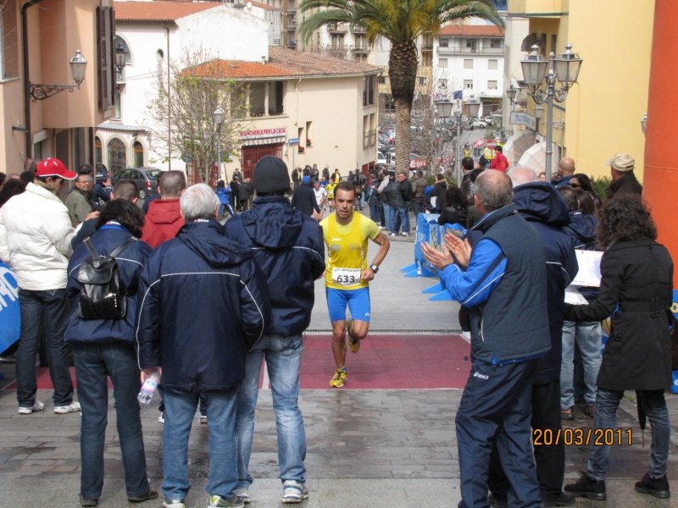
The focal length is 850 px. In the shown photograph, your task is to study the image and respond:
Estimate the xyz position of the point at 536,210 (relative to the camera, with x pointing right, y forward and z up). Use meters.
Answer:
(1.11, 4.79, 0.25)

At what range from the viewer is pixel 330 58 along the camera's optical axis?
6059 centimetres

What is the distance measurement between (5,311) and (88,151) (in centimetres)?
1747

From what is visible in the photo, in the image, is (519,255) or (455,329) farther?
(455,329)

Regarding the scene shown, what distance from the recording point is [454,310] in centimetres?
1188

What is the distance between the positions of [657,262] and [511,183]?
42.8 inches

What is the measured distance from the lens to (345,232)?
740 centimetres

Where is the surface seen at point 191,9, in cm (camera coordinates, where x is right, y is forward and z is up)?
(-971, 5566, 1605)

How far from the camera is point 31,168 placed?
403 inches

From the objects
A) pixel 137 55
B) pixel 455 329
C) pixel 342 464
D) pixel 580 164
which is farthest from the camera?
pixel 137 55

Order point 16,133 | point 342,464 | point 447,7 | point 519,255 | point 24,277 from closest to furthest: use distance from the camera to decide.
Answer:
point 519,255
point 342,464
point 24,277
point 16,133
point 447,7

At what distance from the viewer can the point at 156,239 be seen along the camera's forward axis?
624 cm

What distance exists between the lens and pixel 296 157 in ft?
176

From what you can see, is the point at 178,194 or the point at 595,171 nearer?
the point at 178,194

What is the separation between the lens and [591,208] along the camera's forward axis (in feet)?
22.3

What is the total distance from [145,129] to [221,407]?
161 feet

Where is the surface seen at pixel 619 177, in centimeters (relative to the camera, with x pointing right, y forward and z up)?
(263, 795, 72)

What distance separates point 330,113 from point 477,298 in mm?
52280

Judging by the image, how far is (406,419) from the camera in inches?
252

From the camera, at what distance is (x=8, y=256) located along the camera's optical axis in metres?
6.79

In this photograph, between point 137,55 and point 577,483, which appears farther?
point 137,55

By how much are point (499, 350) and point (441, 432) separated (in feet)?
6.71

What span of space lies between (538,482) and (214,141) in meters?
37.1
